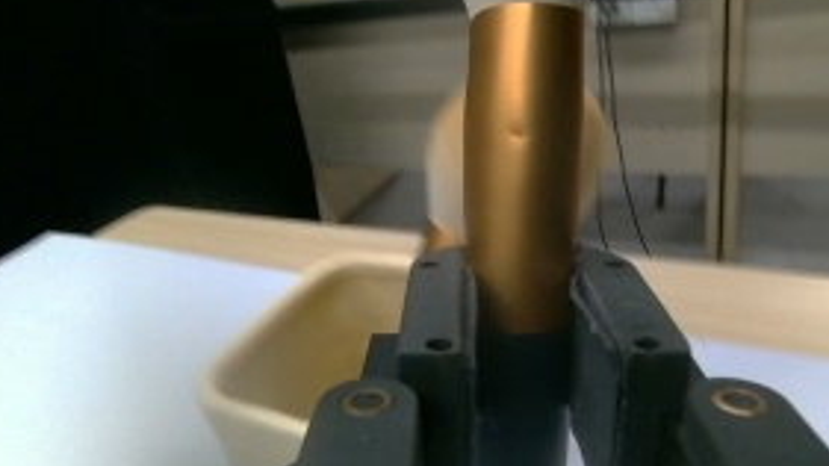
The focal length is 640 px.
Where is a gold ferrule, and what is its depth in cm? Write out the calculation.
Location: (526, 60)
Endpoints: (515, 332), (527, 5)
Size in the image = √((527 − 515)² + (332 − 5)²) = 327 px
Real size ≈ 4.6 cm
Depth = focal length × real size ÷ size in the image = 640 × 4.6 ÷ 327 = 9.0 cm
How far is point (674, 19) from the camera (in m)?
1.262
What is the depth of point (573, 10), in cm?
9.1
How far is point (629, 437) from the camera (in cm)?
7.7
